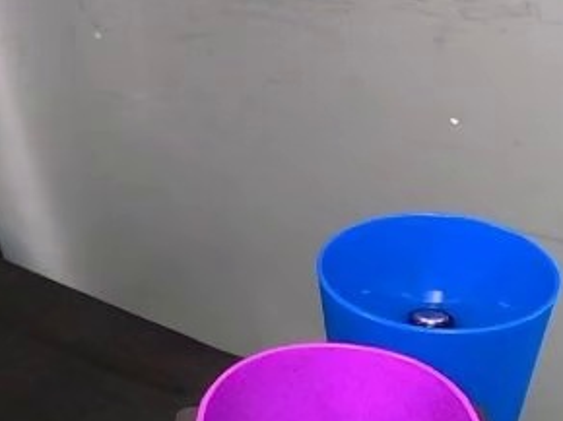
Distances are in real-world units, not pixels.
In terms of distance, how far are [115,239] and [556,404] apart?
0.553 meters

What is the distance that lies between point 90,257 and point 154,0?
40.5 centimetres

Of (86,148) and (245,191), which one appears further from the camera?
(86,148)

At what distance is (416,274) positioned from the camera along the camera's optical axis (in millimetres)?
234

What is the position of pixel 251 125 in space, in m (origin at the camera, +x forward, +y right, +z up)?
(0.761, -0.030, 0.086)

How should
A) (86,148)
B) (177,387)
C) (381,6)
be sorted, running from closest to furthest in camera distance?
(177,387), (381,6), (86,148)

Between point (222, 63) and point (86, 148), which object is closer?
point (222, 63)

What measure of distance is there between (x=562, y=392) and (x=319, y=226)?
273 millimetres

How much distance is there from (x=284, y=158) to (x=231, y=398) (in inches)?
24.84

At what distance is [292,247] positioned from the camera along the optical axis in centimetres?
80.8

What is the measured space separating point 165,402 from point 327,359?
0.989ft

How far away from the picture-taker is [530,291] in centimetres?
21.6

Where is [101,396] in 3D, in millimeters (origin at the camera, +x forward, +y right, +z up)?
(424, -99, -102)

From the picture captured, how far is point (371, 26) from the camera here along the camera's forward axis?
63.8cm

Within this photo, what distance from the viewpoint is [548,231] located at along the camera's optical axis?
0.635m

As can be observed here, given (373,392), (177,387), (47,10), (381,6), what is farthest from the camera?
(47,10)

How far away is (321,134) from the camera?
0.718 m

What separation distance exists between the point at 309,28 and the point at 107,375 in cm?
36.7

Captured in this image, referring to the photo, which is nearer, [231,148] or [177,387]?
[177,387]

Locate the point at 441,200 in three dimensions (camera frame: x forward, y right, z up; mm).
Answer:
(677, 141, 9)

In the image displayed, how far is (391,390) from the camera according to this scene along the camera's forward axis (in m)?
0.134

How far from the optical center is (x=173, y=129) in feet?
2.699

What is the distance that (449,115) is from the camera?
25.04 inches
